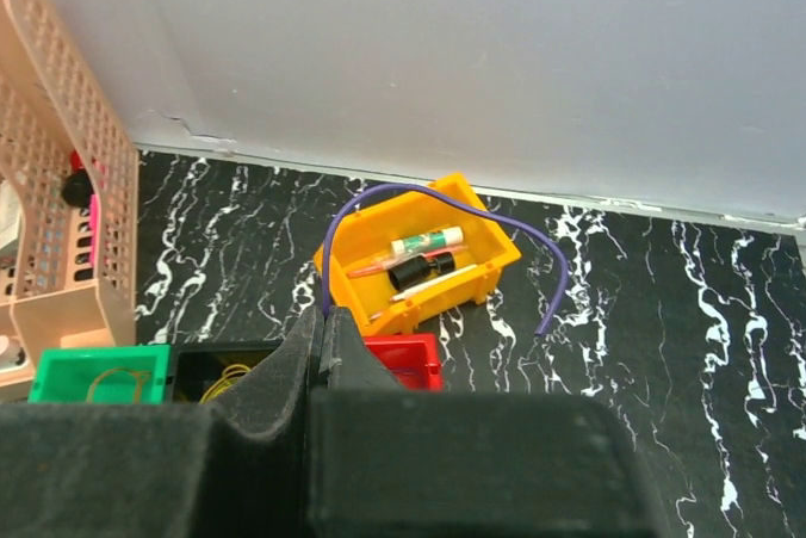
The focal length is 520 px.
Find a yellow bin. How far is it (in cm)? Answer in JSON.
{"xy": [413, 215], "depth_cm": 57.3}
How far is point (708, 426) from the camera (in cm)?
48.5
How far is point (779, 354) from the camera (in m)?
0.52
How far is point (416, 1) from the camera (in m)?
0.48
